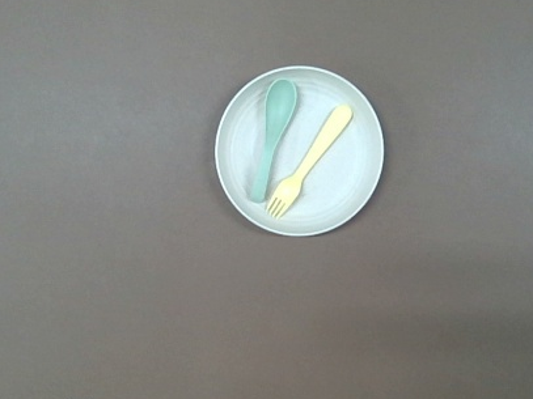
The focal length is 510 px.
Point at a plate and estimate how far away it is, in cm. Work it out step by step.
Location: (341, 183)
Opposite edges: (299, 67), (299, 236)
Size in pixels = 236 - 67 = 169 px
Actual size ≈ 20.1 cm
Depth = focal length × actual size / size in pixels = 510 × 20.1 / 169 = 60.7 cm
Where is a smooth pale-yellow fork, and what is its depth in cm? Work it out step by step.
Location: (288, 190)
Opposite edges: (271, 214), (347, 105)
Size in pixels = √((347 - 271)² + (214 - 105)²) = 133 px
Actual size ≈ 15.8 cm
Depth = focal length × actual size / size in pixels = 510 × 15.8 / 133 = 60.6 cm
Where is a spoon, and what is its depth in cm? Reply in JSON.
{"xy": [282, 96], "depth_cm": 59.8}
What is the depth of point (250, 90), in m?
0.605
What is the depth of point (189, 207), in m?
0.633
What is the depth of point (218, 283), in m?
0.644
